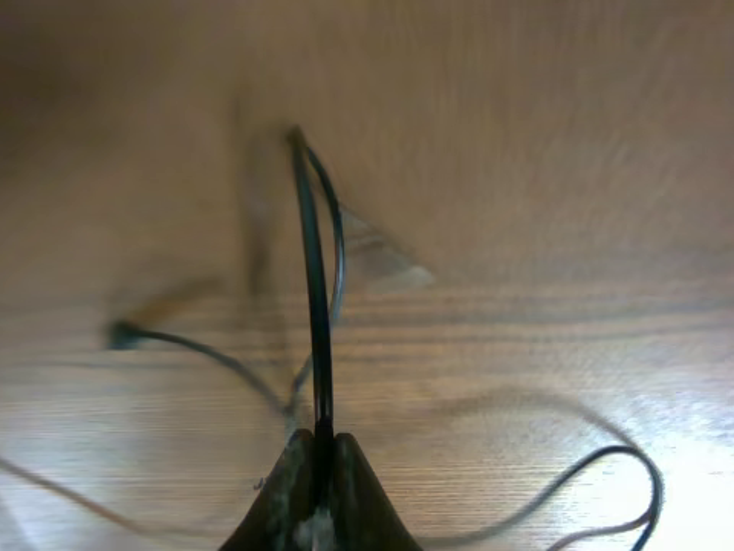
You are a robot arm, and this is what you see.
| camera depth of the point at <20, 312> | 0.271 meters. |
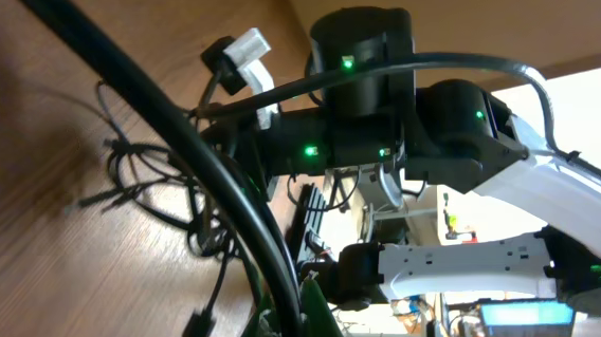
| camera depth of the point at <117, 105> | 0.353 meters. |
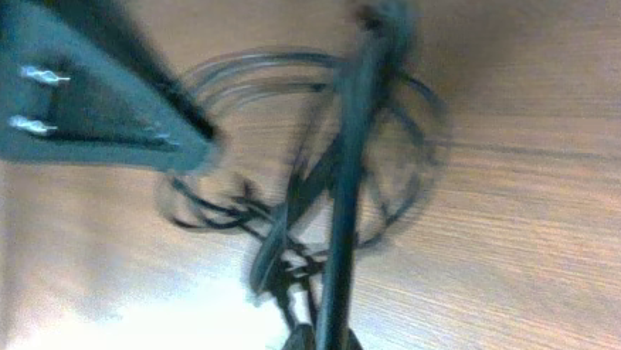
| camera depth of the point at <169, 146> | 0.183 meters. |
